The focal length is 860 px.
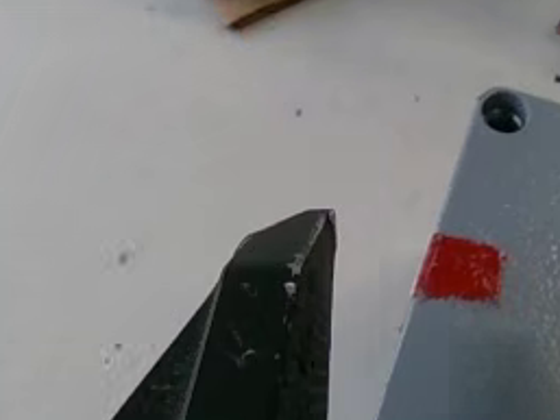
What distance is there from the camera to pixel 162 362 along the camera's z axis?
7.3cm

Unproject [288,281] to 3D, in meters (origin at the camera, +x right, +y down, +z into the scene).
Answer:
(0.001, 0.006, 0.077)

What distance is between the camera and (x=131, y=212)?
194 millimetres

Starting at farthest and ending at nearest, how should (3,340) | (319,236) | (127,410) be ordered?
(3,340)
(319,236)
(127,410)

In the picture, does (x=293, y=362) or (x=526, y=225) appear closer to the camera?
(x=293, y=362)

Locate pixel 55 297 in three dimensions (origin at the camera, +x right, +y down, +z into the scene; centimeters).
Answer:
(-4.6, 1.8, 18.6)

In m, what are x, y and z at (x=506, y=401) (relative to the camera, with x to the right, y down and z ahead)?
(0.031, 0.026, 0.115)

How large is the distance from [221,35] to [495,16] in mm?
69

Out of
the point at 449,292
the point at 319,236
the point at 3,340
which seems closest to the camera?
the point at 319,236

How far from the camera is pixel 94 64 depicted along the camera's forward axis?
0.21 meters

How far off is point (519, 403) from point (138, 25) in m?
0.14

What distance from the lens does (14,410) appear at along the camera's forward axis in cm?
17.6

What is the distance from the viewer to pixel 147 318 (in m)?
0.18

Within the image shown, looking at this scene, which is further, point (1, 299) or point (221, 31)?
point (221, 31)

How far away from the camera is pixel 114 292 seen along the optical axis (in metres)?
0.19

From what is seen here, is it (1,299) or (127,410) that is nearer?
(127,410)

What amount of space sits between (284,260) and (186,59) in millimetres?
141

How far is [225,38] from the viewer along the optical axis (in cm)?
21.5

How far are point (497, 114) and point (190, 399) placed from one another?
0.293ft

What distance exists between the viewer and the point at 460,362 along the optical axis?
0.12 m

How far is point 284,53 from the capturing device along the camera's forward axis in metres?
0.21

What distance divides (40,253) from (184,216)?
0.03m

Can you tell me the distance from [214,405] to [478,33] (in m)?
0.17
